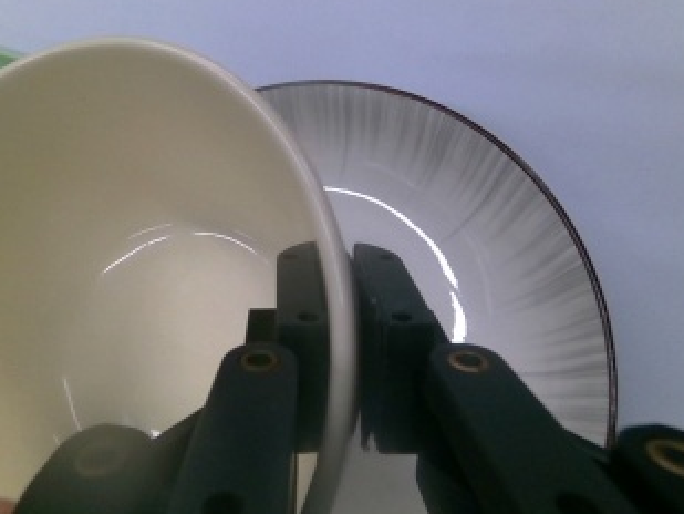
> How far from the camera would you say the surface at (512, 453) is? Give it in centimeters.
About 5.4cm
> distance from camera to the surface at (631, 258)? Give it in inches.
About 6.3in
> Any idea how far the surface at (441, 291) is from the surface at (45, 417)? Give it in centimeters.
About 14.2cm
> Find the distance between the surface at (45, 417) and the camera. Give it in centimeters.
About 15.6cm
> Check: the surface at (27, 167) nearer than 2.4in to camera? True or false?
False
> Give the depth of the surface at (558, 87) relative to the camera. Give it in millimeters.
About 185mm
